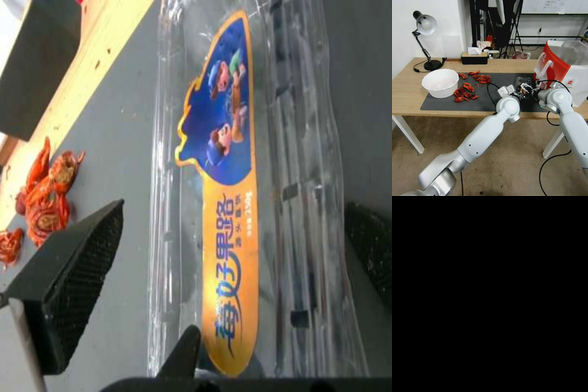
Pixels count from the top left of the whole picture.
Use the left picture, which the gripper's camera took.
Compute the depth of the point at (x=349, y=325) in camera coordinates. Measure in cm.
approx. 10.7 cm
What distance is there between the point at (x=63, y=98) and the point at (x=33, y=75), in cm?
approx. 6.2 cm
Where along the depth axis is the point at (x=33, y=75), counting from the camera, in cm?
approx. 47.6 cm
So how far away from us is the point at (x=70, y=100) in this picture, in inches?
approx. 17.2 in
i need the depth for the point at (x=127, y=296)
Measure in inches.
approx. 8.7 in
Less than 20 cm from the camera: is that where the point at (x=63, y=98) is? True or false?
false
